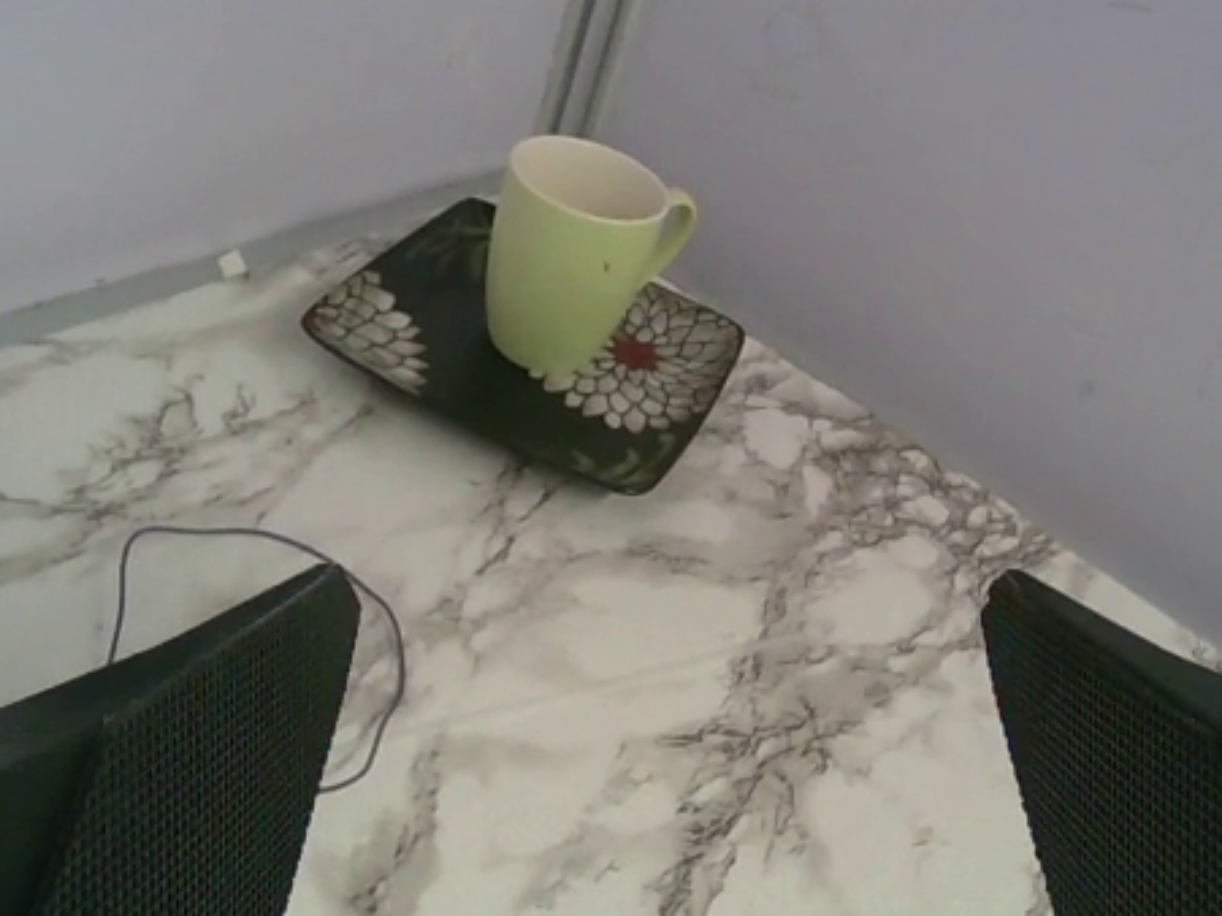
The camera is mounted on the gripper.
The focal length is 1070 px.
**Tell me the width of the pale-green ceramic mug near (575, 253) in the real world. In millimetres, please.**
Approximately 80 millimetres.

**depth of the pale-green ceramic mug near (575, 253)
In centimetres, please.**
It's 51.0 centimetres away.

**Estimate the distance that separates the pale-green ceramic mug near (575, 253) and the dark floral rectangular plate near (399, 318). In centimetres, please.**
Close to 11.3 centimetres.

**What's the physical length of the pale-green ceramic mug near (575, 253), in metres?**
Somewhere around 0.124 metres.

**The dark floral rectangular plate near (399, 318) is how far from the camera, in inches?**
Around 22.1 inches.

